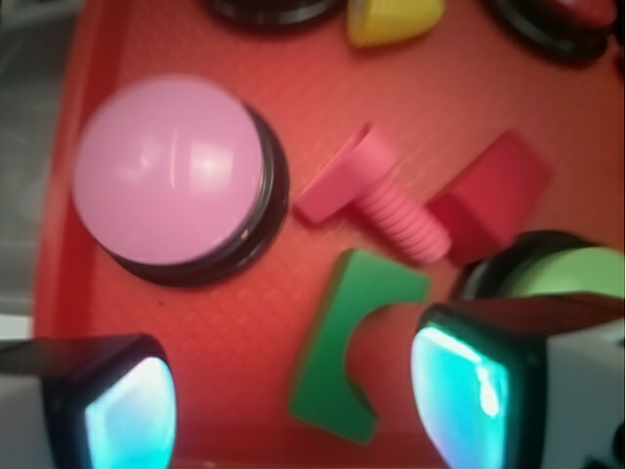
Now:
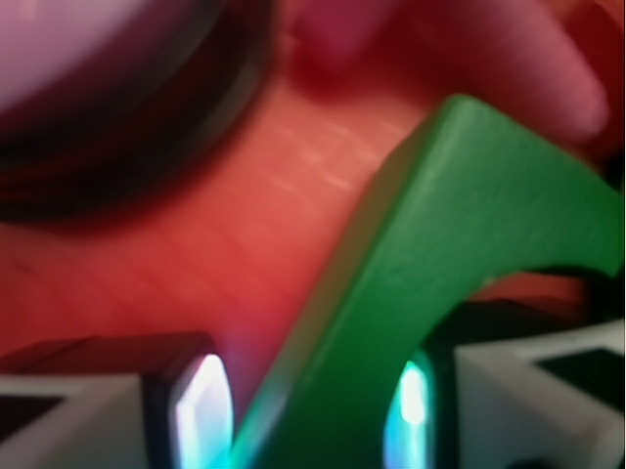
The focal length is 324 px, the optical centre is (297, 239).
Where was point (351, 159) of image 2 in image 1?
[323, 259]
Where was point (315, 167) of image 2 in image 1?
[304, 262]
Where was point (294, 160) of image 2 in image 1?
[294, 258]
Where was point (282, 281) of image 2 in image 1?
[285, 317]
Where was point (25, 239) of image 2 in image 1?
[161, 288]
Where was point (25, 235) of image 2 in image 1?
[161, 287]
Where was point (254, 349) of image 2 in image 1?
[269, 349]
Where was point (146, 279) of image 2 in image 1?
[220, 312]
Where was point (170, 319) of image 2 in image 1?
[230, 331]
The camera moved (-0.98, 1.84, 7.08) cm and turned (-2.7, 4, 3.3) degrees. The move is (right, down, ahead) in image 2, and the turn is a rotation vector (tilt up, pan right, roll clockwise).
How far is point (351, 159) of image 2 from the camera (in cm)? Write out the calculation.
In image 1: (323, 259)
Lens distortion: small
Corrected for the turn = (323, 259) rotated by (2.7, -4, -3.3) degrees = (301, 243)
Parallax in y = 243 - 159 = 84 px
Pixels from centre = 243 - 239 = 4 px
Depth = (focal length * move down - pixels from centre * move ahead) / parallax = (324 * 1.84 - 4 * 7.08) / 84 = (596.16 - 28.32) / 84 = 567.84 / 84 = 6.8 cm
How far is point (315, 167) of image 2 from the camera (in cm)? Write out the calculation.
In image 1: (304, 262)
Lens distortion: small
Corrected for the turn = (304, 262) rotated by (2.7, -4, -3.3) degrees = (282, 247)
Parallax in y = 247 - 167 = 80 px
Pixels from centre = 247 - 239 = 8 px
Depth = (focal length * move down - pixels from centre * move ahead) / parallax = (324 * 1.84 - 8 * 7.08) / 80 = (596.16 - 56.64) / 80 = 539.52 / 80 = 6.7 cm
